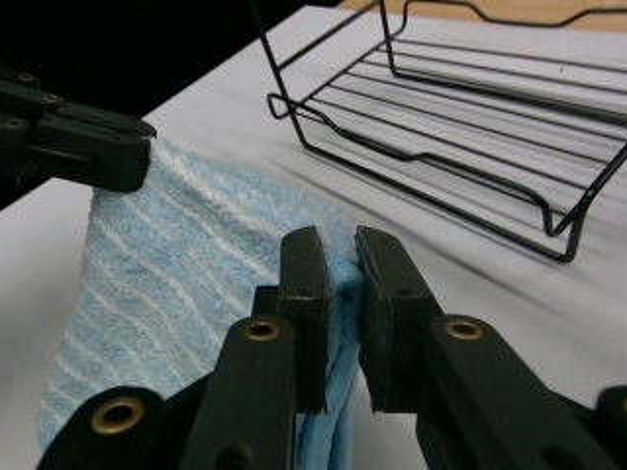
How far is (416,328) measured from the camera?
0.078 meters

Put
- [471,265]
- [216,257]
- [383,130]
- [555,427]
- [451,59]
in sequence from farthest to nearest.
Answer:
[451,59] → [383,130] → [471,265] → [216,257] → [555,427]

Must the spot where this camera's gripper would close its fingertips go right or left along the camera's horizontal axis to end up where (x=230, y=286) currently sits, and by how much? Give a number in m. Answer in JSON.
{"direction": "left", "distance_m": 0.030}

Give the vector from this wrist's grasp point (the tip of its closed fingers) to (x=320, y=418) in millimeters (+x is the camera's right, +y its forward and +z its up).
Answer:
(-4, -24, -32)

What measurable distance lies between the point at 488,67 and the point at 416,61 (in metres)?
0.063

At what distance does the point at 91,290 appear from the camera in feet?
0.555

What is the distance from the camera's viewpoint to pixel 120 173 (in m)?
0.166

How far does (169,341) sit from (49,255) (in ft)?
0.812

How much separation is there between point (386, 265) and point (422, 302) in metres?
0.014

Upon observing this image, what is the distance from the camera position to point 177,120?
1.390 feet

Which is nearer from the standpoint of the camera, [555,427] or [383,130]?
[555,427]

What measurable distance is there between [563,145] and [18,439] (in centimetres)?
34.6

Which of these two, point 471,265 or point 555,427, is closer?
point 555,427

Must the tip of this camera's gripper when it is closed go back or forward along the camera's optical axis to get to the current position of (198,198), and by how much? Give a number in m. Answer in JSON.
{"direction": "forward", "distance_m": 0.039}

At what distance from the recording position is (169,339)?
0.142 m

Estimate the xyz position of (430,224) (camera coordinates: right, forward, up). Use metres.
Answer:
(0.065, 0.242, 0.006)

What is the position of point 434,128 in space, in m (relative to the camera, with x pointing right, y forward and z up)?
(0.083, 0.298, 0.074)

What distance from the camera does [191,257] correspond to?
0.481 ft

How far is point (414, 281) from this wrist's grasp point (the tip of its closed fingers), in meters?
0.033

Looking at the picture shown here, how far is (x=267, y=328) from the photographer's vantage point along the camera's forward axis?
7.0 cm

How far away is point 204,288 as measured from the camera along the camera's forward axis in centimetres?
13.6

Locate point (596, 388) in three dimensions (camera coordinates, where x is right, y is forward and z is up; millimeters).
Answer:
(108, 165, -59)

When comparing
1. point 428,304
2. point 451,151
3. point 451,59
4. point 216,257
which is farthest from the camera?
point 451,59

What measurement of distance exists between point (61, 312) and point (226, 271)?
8.29 inches

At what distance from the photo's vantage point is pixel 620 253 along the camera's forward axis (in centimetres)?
19.9

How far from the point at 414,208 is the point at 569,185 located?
8.2 centimetres

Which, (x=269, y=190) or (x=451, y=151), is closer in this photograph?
(x=269, y=190)
